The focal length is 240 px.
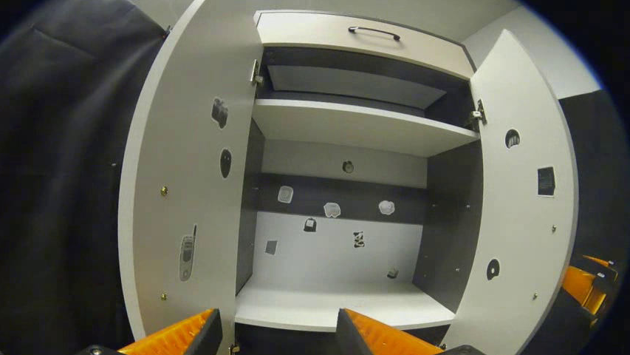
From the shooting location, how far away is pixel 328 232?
639 mm

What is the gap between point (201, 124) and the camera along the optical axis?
0.703ft

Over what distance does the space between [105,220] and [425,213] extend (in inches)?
37.88

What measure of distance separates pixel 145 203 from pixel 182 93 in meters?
0.109

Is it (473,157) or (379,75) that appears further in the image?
(379,75)

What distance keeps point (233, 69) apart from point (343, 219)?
0.512 m

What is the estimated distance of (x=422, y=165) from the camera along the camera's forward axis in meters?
0.692

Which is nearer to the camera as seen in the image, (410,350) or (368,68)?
(410,350)

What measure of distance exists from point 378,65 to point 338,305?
1.986ft

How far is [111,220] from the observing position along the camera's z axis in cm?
50.8

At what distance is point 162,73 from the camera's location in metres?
0.133

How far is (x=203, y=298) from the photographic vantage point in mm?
219

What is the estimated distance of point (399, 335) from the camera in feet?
0.300

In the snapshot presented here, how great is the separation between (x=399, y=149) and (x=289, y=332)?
2.204 ft

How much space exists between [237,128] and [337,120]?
230 mm

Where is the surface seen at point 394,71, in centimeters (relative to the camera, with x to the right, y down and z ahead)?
(19.3, -28.8, 48.7)

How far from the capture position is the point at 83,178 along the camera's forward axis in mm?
394

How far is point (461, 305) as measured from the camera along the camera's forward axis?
328 mm

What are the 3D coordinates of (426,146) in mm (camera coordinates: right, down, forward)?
(297, -102, 576)

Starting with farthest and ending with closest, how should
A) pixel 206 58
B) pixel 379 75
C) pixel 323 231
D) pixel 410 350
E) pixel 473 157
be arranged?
pixel 323 231 → pixel 379 75 → pixel 473 157 → pixel 206 58 → pixel 410 350

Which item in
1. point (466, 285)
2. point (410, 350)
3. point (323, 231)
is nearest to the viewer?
point (410, 350)

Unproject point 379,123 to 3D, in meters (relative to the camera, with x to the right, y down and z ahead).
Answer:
(0.138, -0.131, 0.473)

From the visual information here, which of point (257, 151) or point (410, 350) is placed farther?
point (257, 151)
